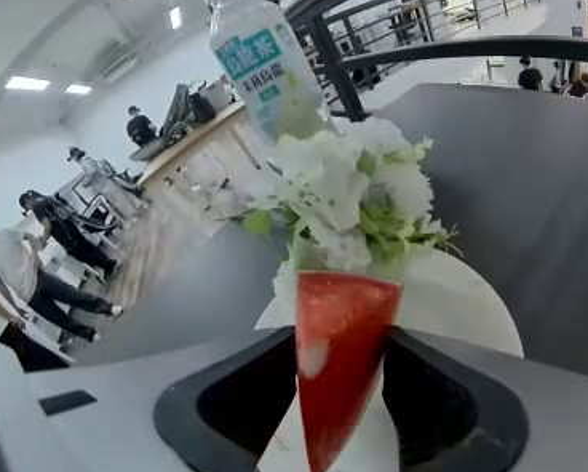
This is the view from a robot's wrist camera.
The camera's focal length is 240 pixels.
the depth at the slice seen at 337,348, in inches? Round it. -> 3 inches
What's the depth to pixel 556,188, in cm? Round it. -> 10 centimetres
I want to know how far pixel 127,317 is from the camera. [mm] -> 297 millimetres
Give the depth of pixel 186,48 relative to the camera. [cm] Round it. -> 486 centimetres
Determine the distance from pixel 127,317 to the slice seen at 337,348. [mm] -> 328 millimetres
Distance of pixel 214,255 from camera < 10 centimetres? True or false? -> False
